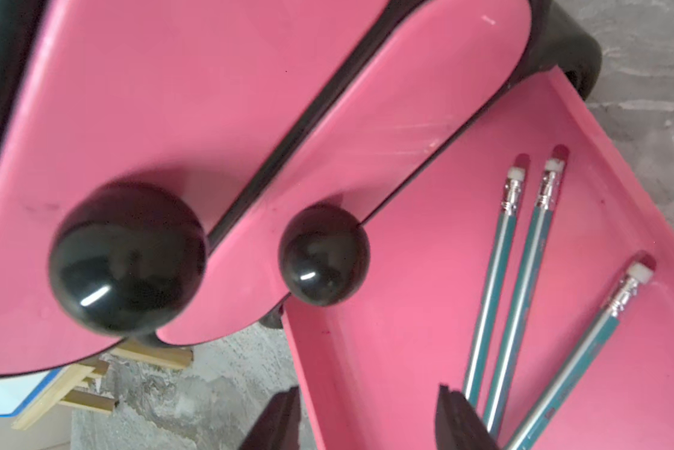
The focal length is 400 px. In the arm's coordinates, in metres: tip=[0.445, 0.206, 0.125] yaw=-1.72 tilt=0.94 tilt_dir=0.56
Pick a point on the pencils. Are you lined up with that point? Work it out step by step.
Pencils: at (523, 295)
Where the gripper would land, going straight down: (536, 351)
Offset right in the image ~ -0.002 m
Offset up in the image ~ 0.022 m
Image right, in the arm's axes = (cos(yaw), sin(yaw)) = (cos(-1.72), sin(-1.72)) = (-0.149, -0.989)
Image up, in the arm's axes = (-sin(yaw), cos(yaw)) = (0.989, -0.149)
Move = offset right * image right + offset up * image up = -0.002 * (-0.149, -0.989) + 0.022 * (0.989, -0.149) = (0.022, -0.001) m
New position = tip + move = (0.445, 0.206) + (0.022, -0.001) = (0.467, 0.205) m
Distance to move = sqrt(0.022**2 + (-0.001)**2) = 0.022 m
Lined up (within 0.02 m)? 0.022 >= 0.02, so no
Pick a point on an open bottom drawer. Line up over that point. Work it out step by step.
Open bottom drawer: at (659, 419)
Where the gripper would land, going straight down: (536, 351)
Offset right in the image ~ 0.041 m
Offset up in the image ~ -0.016 m
Image right, in the arm's axes = (cos(yaw), sin(yaw)) = (cos(-1.72), sin(-1.72)) = (-0.149, -0.989)
Image up, in the arm's axes = (-sin(yaw), cos(yaw)) = (0.989, -0.149)
Move = offset right * image right + offset up * image up = 0.041 * (-0.149, -0.989) + (-0.016) * (0.989, -0.149) = (-0.022, -0.038) m
New position = tip + move = (0.445, 0.206) + (-0.022, -0.038) = (0.423, 0.168) m
Distance to move = sqrt((-0.022)**2 + (-0.038)**2) = 0.044 m
Lined up already (within 0.02 m)? 0.044 >= 0.02, so no
